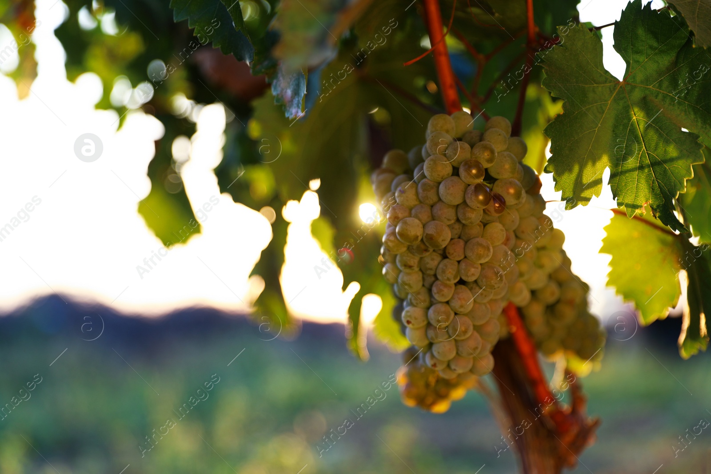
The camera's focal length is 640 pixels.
the large green leaf at (x=644, y=264) or the bunch of grapes at (x=463, y=250) farther away	The large green leaf.
grip width for the bunch of grapes at (x=463, y=250)	9.0cm.
the bunch of grapes at (x=463, y=250) longest visible dimension	14.5cm.
